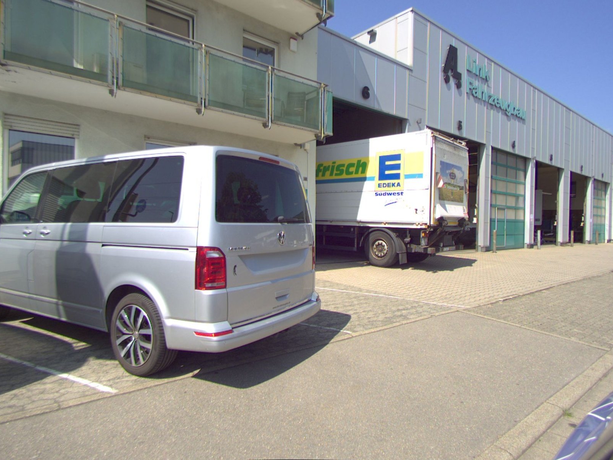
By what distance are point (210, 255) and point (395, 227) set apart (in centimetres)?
857

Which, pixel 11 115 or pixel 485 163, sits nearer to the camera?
pixel 11 115

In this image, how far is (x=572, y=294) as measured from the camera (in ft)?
26.6

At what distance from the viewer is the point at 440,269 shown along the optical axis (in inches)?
424

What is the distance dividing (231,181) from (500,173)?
61.7 feet

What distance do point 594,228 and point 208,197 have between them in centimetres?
3320

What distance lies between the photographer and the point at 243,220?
310 cm

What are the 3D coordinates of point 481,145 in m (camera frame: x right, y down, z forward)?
(7.93, -3.70, 17.54)

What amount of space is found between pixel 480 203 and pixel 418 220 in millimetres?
9046

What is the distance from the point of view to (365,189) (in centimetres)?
1118

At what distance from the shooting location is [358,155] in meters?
11.3

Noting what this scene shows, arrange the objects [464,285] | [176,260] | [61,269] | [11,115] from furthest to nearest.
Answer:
[464,285] → [11,115] → [61,269] → [176,260]

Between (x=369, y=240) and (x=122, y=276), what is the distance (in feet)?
28.4

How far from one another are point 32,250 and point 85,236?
3.52 ft

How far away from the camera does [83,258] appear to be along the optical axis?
351 centimetres

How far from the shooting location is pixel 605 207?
31.6m

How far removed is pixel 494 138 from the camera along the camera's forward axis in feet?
57.8

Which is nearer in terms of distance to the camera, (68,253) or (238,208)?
(238,208)

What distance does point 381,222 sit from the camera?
10.9 meters

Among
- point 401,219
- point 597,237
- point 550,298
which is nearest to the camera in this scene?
point 550,298

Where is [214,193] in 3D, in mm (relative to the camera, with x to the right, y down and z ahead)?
(-718, -276, 2942)

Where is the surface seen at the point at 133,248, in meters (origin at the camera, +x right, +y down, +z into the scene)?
(-1.47, 0.15, 3.19)

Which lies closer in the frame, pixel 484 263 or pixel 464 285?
pixel 464 285
